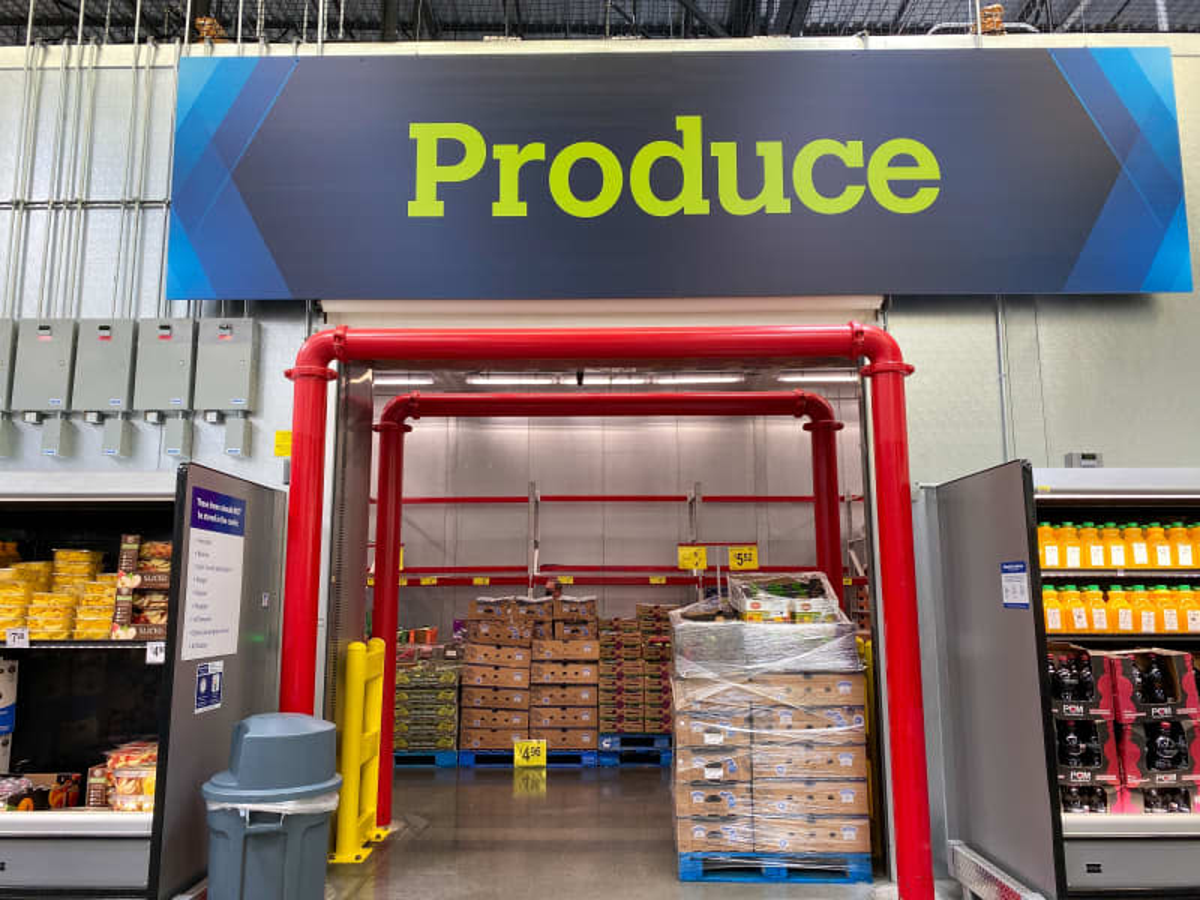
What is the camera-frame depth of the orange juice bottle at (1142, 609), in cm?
446.9
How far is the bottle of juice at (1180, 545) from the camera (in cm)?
453.5
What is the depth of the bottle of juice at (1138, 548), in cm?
452.7
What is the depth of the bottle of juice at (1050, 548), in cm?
450.4
